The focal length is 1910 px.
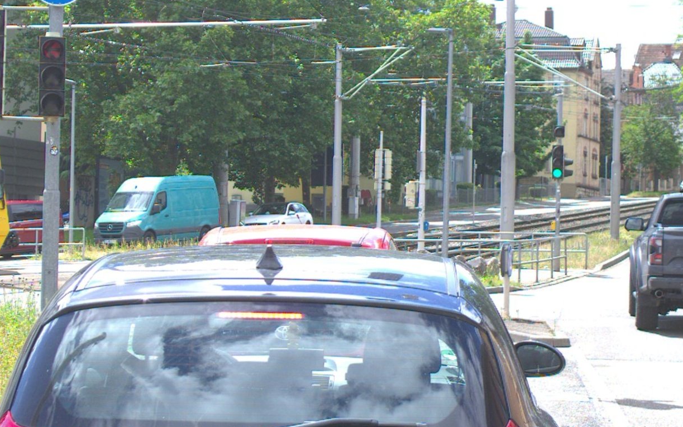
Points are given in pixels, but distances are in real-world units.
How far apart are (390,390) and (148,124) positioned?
65731 mm

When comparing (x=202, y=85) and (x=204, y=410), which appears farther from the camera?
(x=202, y=85)

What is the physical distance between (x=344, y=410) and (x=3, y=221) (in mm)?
41624

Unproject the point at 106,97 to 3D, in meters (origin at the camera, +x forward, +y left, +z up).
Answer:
(73.26, 9.03, 4.43)

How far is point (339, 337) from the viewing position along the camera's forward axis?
463 centimetres

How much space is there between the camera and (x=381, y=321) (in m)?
4.60

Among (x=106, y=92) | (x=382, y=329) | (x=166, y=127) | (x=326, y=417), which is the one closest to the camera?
(x=382, y=329)

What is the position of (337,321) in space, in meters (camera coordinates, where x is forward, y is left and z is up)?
(4.62, 0.01, -0.26)

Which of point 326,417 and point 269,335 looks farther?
point 326,417

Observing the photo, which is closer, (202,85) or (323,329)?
(323,329)

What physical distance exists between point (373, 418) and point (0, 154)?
36213mm

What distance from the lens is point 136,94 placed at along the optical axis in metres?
73.5

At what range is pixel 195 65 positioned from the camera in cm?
7156

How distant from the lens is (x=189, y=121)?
7418 cm

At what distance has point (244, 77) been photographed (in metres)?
70.4

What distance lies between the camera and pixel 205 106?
71.4 metres

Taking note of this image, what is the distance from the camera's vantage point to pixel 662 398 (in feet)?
53.9

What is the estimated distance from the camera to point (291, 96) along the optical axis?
76037mm

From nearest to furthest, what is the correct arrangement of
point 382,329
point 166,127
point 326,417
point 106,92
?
point 382,329 < point 326,417 < point 166,127 < point 106,92

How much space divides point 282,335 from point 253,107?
67.9 m

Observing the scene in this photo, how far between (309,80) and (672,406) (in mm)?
62229

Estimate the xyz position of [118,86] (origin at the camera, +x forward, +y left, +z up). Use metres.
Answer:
(77.03, 9.00, 5.11)

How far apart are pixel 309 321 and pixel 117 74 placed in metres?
71.7
